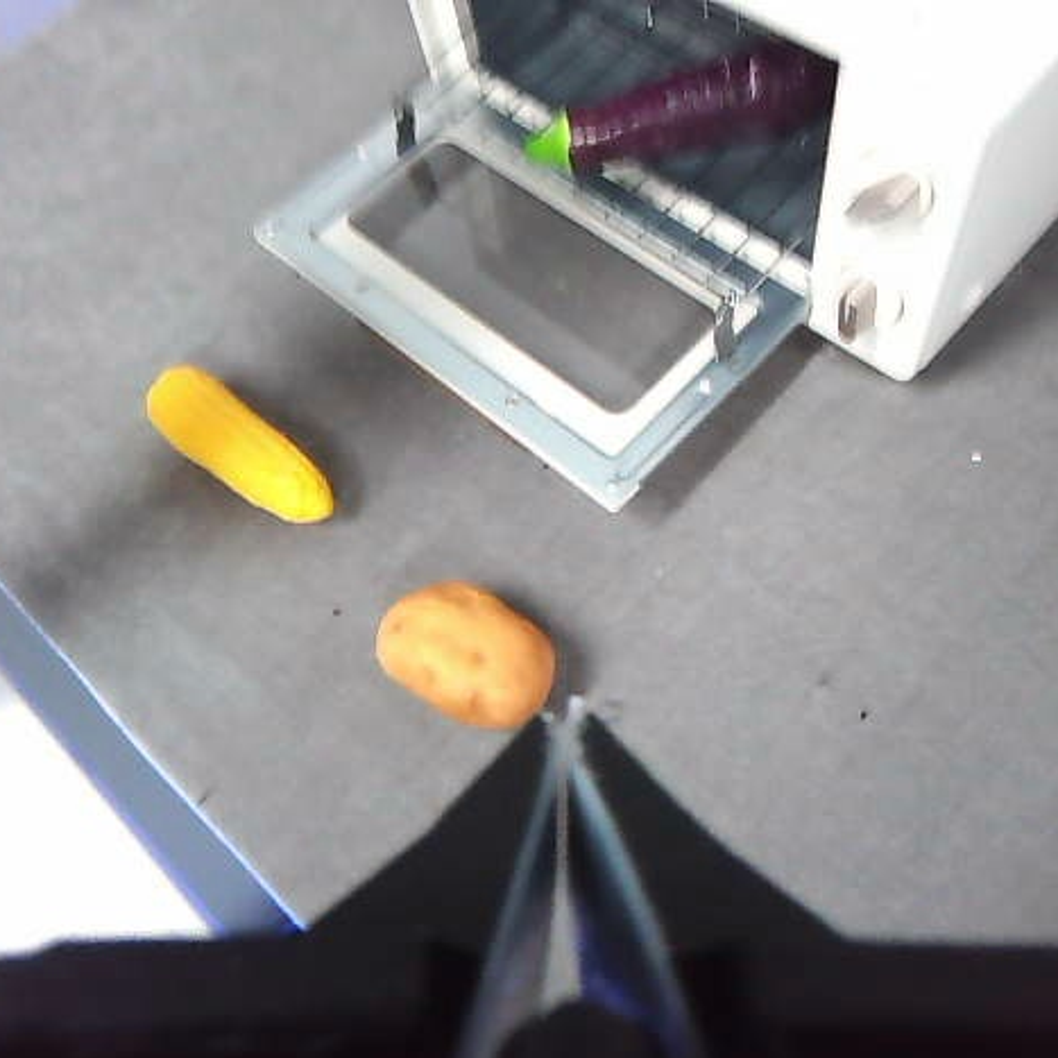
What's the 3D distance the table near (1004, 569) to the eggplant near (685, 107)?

Best guess: 28.7 centimetres.

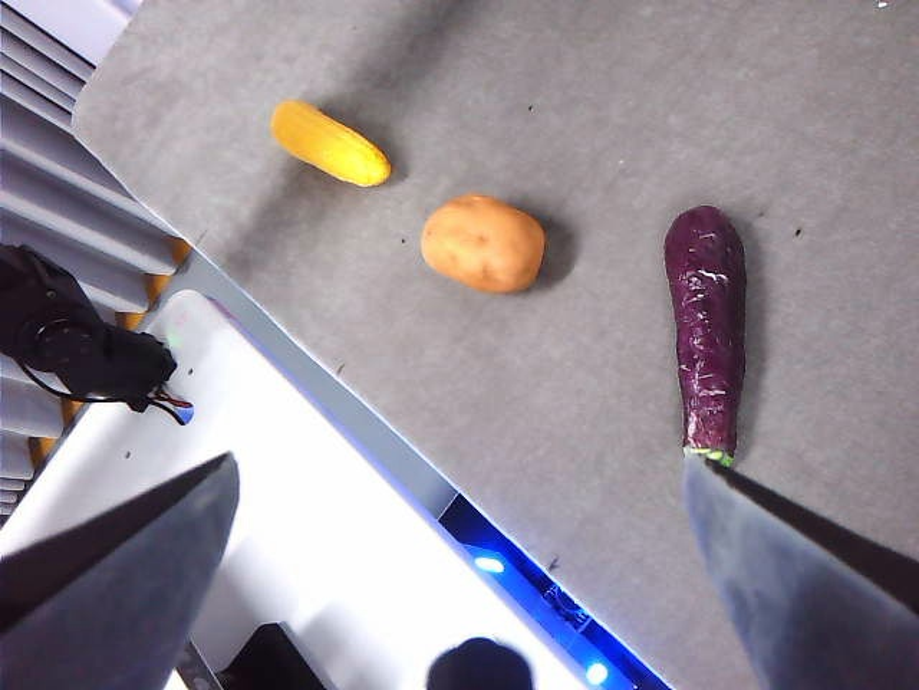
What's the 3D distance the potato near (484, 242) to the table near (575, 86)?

Best guess: 15.9 centimetres.

